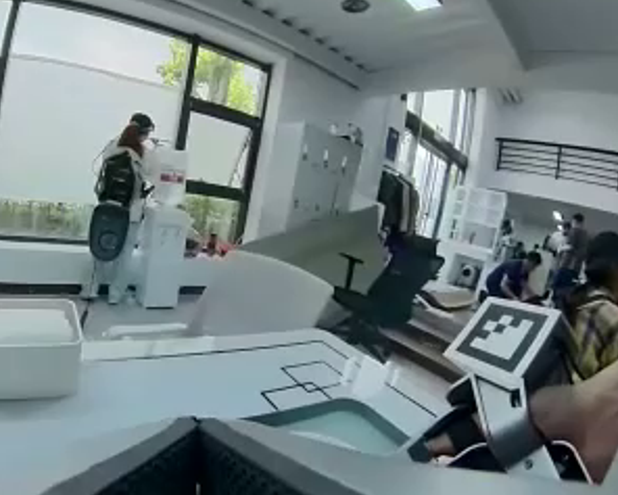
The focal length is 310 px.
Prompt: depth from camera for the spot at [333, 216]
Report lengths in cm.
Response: The spot at [333, 216] sits about 341.1 cm away.

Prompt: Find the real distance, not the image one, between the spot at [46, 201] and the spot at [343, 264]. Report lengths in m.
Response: Just about 2.899 m.

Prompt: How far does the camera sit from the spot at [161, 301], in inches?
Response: 95.1 in.

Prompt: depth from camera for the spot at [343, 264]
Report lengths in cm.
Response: 331.9 cm.

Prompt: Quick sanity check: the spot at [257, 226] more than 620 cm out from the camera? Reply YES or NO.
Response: NO

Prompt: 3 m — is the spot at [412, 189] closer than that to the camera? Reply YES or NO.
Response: NO

